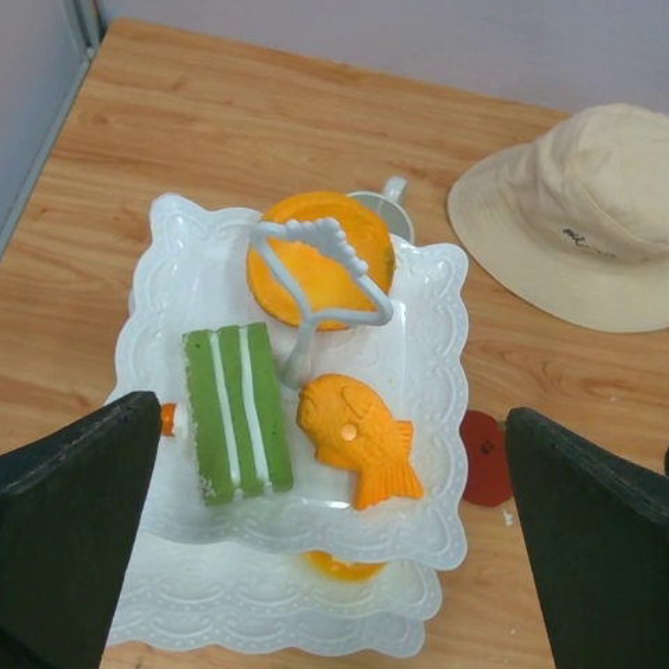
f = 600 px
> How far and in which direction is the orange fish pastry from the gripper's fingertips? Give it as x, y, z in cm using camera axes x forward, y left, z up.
(8.8, -1.1, -2.0)
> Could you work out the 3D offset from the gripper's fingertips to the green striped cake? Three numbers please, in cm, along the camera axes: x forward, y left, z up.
(7.2, 3.4, -0.7)
